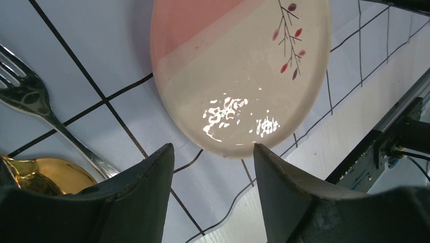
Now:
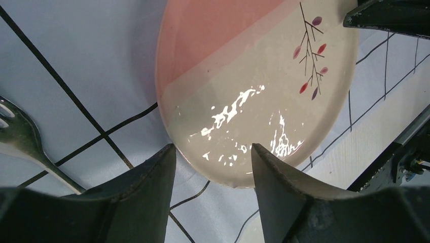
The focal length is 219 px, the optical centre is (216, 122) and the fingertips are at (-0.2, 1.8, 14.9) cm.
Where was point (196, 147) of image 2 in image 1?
[189, 117]
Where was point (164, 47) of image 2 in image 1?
[157, 23]
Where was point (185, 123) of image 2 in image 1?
[177, 94]
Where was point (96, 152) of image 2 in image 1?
[98, 117]
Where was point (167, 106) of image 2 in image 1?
[160, 77]
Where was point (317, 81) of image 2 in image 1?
[296, 62]
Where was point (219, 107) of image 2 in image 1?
[207, 82]
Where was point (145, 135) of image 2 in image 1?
[142, 103]
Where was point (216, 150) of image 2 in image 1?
[206, 121]
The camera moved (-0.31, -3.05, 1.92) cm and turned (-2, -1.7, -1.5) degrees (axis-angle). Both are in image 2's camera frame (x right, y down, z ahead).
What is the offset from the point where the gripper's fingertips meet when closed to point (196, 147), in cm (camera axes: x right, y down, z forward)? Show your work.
In image 1: (189, 117)
Lens distortion: small
With the camera's turn undone = (189, 117) rotated by (2, 1.7, 1.5) degrees = (196, 109)
Disparity in y = 109 - 147 = -38 px
Pixels from centre = 109 - 122 = -13 px
Depth = (focal length * move down - pixels from centre * move ahead) / disparity = (219 * (-3.05) - (-13) * 1.92) / (-38) = (-667.95 - (-24.96)) / (-38) = -642.99 / (-38) = 16.9 cm
Right of the camera = (x - centre x) * depth / focal length = (196 - 216) * 16.9 / 219 = -1.5 cm
Down from the camera = (y - centre y) * depth / focal length = (147 - 122) * 16.9 / 219 = 1.9 cm
Offset = (right, down, depth) - fingertips = (-1.5, 1.9, 16.9) - (-0.2, 1.8, 14.9) = (-1.3, 0.1, 2.0) cm
Between the fingers? maybe
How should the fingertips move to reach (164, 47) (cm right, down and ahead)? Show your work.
In image 1: (157, 23)
Lens distortion: small
With the camera's turn undone = (157, 23) rotated by (2, 1.7, 1.5) degrees = (166, 13)
Disparity in y = 13 - 47 = -34 px
Pixels from centre = 13 - 122 = -109 px
Depth = (focal length * move down - pixels from centre * move ahead) / disparity = (219 * (-3.05) - (-109) * 1.92) / (-34) = (-667.95 - (-209.28)) / (-34) = -458.67 / (-34) = 13.5 cm
Right of the camera = (x - centre x) * depth / focal length = (164 - 216) * 13.5 / 219 = -3.2 cm
Down from the camera = (y - centre y) * depth / focal length = (47 - 122) * 13.5 / 219 = -4.6 cm
Offset = (right, down, depth) - fingertips = (-3.2, -4.6, 13.5) - (-0.2, 1.8, 14.9) = (-3.0, -6.4, -1.4) cm
Between the fingers? no
